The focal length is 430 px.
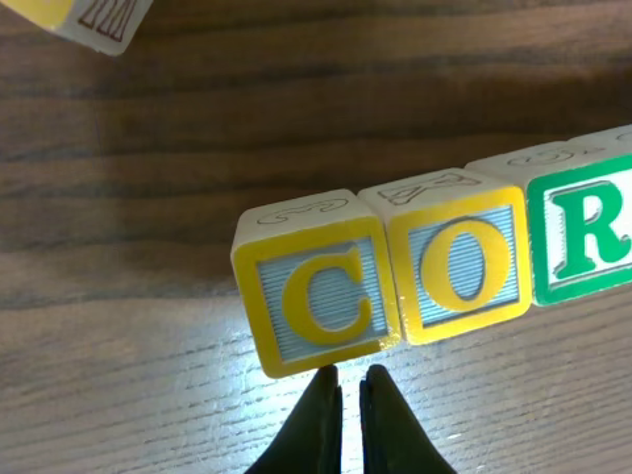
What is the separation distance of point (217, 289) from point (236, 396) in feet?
0.109

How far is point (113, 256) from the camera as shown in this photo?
10.8cm

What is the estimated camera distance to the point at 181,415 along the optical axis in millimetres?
122

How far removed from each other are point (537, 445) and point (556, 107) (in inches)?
4.43

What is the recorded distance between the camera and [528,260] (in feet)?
0.288

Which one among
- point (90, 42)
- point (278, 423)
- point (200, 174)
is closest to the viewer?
point (90, 42)

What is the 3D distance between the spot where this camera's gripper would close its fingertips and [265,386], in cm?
3.6

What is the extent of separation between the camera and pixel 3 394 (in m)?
0.114

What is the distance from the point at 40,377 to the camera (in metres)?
0.114

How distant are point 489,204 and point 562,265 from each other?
0.024 metres

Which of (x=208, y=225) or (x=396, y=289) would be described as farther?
(x=208, y=225)

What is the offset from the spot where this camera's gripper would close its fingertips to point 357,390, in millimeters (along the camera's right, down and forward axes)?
(6, 12, 31)

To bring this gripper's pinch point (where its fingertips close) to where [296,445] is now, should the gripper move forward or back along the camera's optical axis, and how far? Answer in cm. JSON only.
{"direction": "back", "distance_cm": 3.4}

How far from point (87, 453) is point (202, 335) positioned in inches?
1.86

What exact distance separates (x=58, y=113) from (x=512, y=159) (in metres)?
0.105

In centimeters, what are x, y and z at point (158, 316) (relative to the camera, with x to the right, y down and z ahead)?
(-4.0, 2.1, 11.3)

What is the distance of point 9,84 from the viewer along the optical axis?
96 mm

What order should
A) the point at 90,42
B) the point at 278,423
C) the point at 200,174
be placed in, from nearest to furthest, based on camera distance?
1. the point at 90,42
2. the point at 200,174
3. the point at 278,423

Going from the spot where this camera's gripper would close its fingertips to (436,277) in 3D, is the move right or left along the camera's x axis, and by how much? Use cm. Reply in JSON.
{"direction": "right", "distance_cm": 1.8}

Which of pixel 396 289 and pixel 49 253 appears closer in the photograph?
pixel 396 289

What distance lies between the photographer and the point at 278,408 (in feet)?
0.410

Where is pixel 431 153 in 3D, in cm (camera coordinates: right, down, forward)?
(3.0, -2.2, 11.0)

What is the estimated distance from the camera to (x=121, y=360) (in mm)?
115

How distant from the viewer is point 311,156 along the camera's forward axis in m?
0.107

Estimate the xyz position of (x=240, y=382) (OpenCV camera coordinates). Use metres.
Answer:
(-0.021, 0.041, 0.121)

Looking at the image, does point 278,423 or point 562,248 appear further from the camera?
point 278,423
